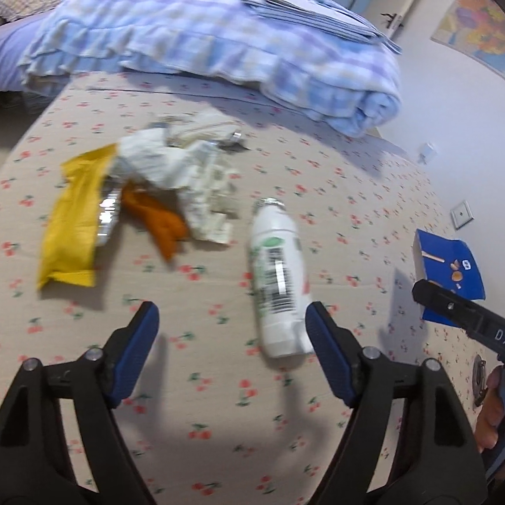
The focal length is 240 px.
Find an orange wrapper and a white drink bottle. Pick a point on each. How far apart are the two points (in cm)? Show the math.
Orange wrapper: pixel (160, 225), depth: about 15.8 cm
White drink bottle: pixel (278, 272), depth: about 15.2 cm
Gap in the image plane: about 8.5 cm
Depth gap = 15.8 - 15.2 = 0.6 cm
Total distance = sqrt(gap in the image plane^2 + depth gap^2) = sqrt(8.5^2 + 0.6^2) = 8.5 cm
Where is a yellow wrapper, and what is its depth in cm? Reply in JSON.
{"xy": [74, 222], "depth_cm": 12.4}
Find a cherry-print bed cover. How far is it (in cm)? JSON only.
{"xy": [202, 408], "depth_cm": 12.4}
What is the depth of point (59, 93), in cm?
34.2
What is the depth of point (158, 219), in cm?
15.8
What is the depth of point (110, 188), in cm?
14.5
